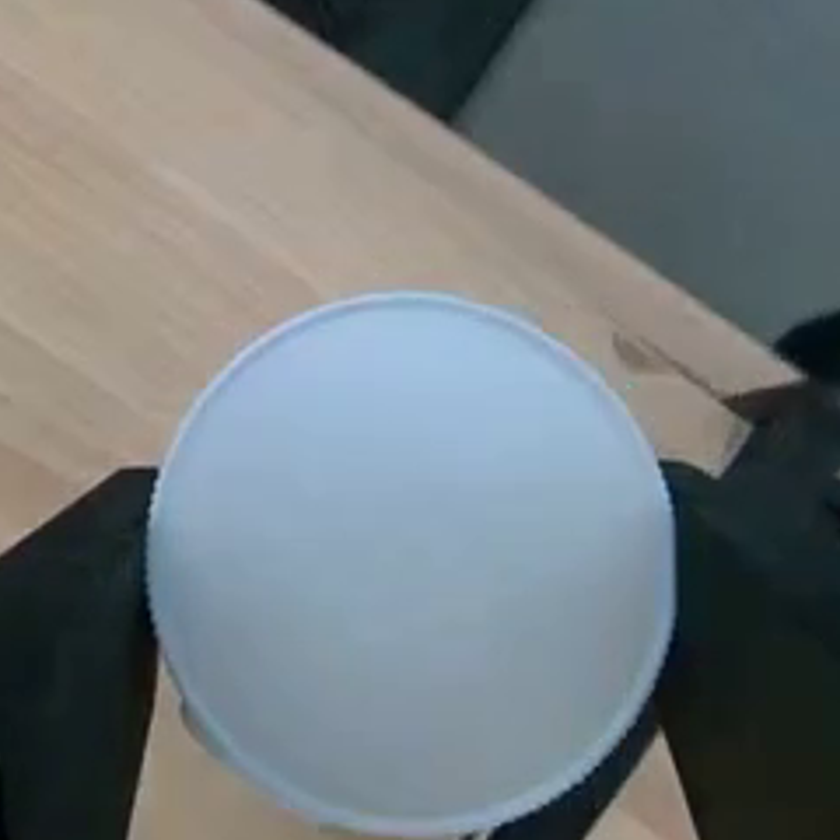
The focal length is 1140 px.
Input: Quick check: the white cap wider than 3 inches? True or false?
Output: false
Input: how far away is the white cap from the camera in this shot
In inches, please.
Output: 3.6 inches
